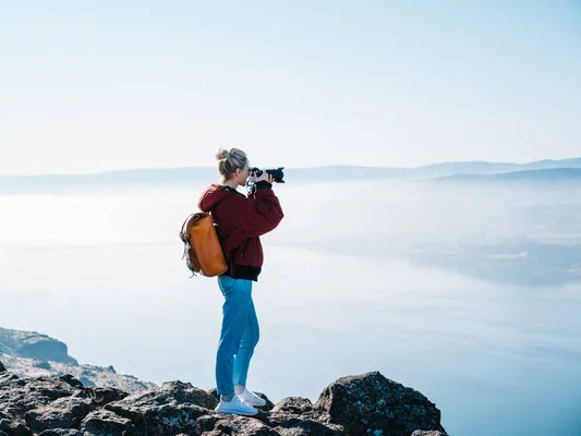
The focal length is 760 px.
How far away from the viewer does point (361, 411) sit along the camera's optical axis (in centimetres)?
1058

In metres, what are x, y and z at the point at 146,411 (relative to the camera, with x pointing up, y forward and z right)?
(-2.59, 10.20, -1.93)

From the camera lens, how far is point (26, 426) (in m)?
10.2

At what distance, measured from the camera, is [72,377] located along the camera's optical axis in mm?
12753

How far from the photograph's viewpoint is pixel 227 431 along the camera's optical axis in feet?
31.4

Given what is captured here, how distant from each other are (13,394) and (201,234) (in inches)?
149

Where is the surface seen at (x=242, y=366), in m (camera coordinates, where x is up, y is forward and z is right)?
(-2.08, 10.66, -0.67)

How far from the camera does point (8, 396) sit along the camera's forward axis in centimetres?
1091

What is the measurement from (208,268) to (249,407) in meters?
2.03

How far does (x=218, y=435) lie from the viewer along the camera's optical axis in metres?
9.49

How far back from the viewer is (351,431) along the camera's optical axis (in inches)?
414

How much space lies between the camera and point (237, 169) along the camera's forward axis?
33.3 ft

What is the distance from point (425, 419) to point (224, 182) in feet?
14.1

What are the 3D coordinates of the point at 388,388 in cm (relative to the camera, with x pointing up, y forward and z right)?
(-242, 1086, 139)

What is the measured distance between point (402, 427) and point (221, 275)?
10.7ft

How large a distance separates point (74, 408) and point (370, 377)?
4.15m

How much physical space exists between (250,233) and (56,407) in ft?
11.9

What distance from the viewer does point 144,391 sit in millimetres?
10890
